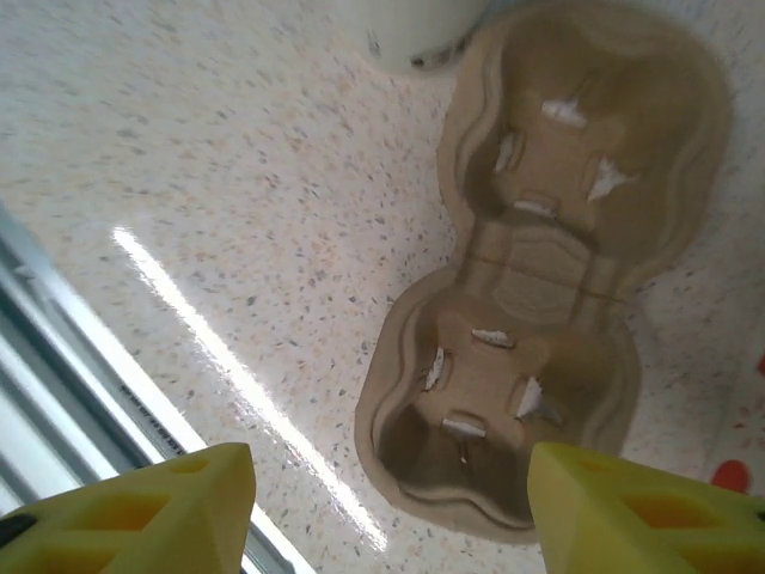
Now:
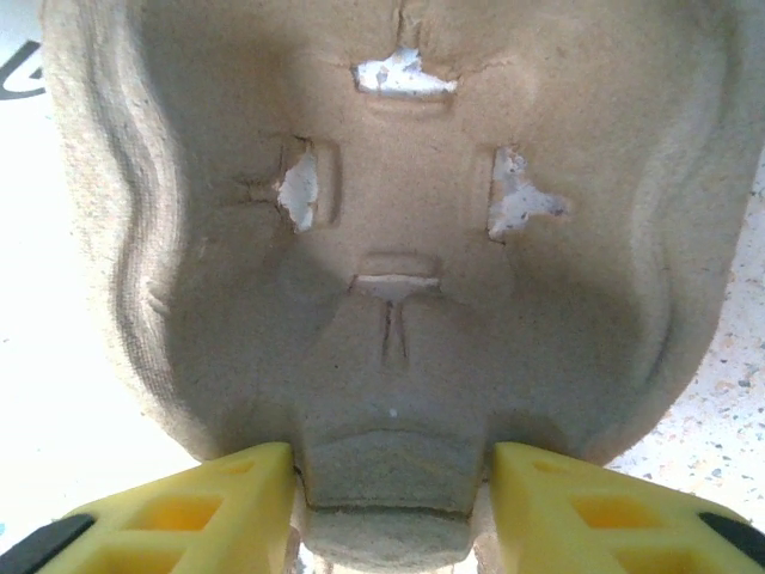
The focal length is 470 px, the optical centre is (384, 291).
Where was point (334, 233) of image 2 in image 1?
[510, 176]
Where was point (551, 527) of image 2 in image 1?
on the gripper
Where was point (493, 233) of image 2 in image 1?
[590, 198]
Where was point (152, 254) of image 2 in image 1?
[479, 129]
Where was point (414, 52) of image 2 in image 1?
[576, 100]
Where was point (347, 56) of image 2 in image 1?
[543, 95]
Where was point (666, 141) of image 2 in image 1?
[691, 143]
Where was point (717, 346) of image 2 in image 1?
[694, 293]
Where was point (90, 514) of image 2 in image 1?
on the gripper
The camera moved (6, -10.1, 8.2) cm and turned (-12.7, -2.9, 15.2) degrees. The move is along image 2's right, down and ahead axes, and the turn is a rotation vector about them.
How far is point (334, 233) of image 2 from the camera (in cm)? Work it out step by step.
Same point in image 1: (510, 176)
Lens distortion: small
With the camera's turn undone = (510, 176) rotated by (12.7, 2.9, -15.2) degrees = (495, 19)
Shift in y = 19 - 233 = -214 px
Pixels from centre = 19 - 291 = -272 px
Depth = (focal length * move down - pixels from centre * move ahead) / shift = (470 * (-10.1) - (-272) * 8.2) / (-214) = (-4747 - (-2230.4)) / (-214) = -2516.6 / (-214) = 11.8 cm
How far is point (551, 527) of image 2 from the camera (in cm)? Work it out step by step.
Same point in image 1: it moves with the camera, so can't triangulate
Estimated depth ~ 6.1 cm
